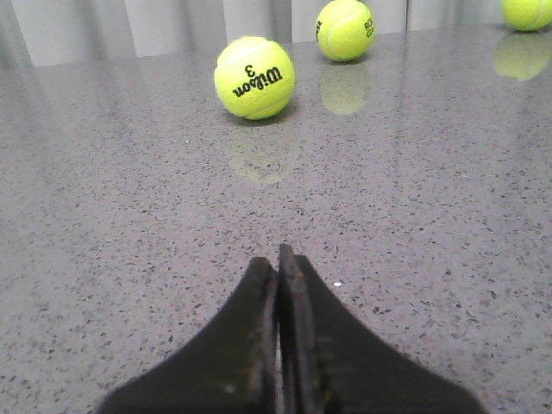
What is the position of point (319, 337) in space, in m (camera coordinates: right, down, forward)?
(0.008, 0.027, 0.076)

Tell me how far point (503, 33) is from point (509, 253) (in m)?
0.45

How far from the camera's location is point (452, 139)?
30.3cm

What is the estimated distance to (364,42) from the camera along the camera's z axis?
474 millimetres

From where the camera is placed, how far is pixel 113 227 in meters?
0.25

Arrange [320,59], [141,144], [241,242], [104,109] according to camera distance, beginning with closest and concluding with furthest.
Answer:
1. [241,242]
2. [141,144]
3. [104,109]
4. [320,59]

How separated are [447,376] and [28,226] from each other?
23.9 centimetres

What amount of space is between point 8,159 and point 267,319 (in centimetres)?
34.3

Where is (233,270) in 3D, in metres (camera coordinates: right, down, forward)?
(-0.021, 0.040, 0.205)

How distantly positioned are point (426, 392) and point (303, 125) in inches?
11.82

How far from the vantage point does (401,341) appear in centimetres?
16.2

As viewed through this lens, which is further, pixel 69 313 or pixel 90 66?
pixel 90 66

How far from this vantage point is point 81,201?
277 millimetres

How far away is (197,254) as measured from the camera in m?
0.22

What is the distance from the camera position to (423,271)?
194mm

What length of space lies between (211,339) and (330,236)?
0.15 m

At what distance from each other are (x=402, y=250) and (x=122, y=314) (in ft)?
0.44

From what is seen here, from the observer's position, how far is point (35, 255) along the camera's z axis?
232 millimetres

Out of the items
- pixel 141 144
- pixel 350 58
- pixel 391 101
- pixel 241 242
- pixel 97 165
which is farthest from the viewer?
pixel 350 58

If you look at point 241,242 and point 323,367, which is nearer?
point 323,367

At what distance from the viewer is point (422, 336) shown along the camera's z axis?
0.16 m

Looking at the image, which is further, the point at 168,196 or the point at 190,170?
the point at 190,170

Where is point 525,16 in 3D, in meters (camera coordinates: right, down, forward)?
(0.299, -0.205, 0.512)
